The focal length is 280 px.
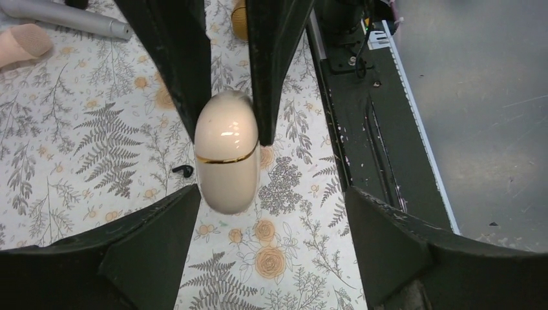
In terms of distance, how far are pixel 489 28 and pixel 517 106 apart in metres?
0.150

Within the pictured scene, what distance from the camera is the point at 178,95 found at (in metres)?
0.105

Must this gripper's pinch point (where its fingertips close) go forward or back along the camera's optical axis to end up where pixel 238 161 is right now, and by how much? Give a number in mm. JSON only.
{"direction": "back", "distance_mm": 55}

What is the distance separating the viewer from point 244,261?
36.3 cm

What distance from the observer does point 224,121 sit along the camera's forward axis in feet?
0.315

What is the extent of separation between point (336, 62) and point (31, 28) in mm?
478

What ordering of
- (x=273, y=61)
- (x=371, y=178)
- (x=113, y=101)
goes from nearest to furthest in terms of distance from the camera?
1. (x=273, y=61)
2. (x=371, y=178)
3. (x=113, y=101)

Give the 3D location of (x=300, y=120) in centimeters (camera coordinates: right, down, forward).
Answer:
(3.8, -5.7, 42.4)

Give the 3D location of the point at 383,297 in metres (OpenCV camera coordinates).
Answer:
(0.039, 0.050, 0.099)

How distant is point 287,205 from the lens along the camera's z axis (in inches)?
15.19

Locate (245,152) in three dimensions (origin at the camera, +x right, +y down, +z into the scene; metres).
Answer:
(-0.010, -0.002, 0.096)

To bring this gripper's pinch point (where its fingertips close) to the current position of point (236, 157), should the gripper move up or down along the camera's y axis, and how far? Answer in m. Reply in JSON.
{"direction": "up", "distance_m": 0.019}

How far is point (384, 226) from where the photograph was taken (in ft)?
0.321

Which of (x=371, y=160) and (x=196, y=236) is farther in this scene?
(x=371, y=160)

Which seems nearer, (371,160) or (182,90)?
(182,90)

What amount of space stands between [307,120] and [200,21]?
12.47 inches

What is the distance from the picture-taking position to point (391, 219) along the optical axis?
0.096m

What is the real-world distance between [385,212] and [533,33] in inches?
23.33

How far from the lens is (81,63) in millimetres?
452

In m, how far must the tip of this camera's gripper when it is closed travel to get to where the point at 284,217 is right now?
0.240

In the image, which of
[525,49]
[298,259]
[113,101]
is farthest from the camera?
[525,49]

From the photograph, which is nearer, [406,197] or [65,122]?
[406,197]

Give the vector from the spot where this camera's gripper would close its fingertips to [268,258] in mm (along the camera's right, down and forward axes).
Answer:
(-7, 113, 216)

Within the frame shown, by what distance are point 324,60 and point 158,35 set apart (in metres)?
0.401

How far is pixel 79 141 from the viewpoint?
1.352 feet

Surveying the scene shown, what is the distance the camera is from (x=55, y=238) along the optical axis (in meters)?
0.370

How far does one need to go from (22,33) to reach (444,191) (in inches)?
26.27
